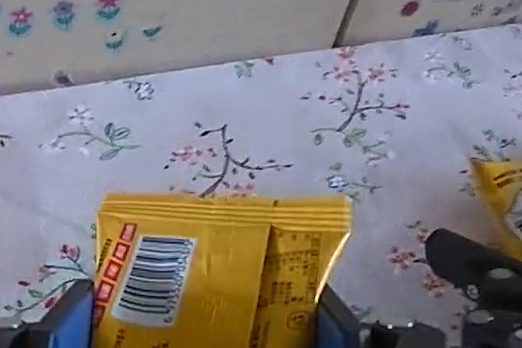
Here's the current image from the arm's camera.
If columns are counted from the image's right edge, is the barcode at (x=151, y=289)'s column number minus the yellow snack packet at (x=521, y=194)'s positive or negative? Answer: Positive
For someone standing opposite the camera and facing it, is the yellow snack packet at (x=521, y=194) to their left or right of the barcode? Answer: Left
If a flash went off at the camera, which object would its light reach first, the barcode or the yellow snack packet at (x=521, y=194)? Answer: The barcode
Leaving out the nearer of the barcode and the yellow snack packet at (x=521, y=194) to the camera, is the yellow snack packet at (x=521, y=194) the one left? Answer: Yes
